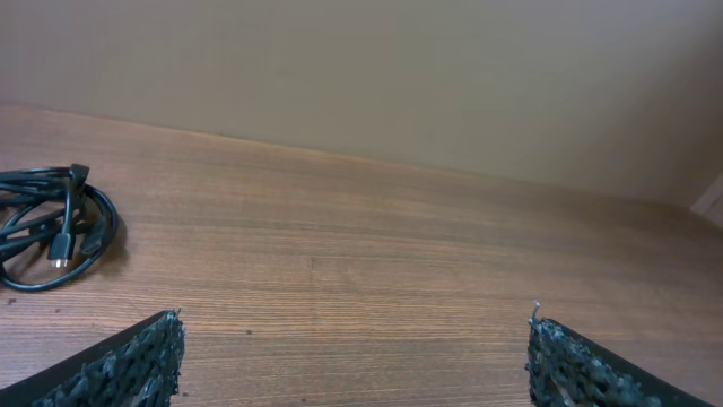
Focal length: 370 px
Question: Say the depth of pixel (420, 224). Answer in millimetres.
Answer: 497

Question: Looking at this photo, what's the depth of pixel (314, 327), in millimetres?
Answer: 309

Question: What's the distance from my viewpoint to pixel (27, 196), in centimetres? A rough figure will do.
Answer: 32

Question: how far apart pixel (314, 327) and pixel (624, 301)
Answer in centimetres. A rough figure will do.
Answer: 41

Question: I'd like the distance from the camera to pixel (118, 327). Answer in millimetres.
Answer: 264

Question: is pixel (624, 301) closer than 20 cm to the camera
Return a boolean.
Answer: false

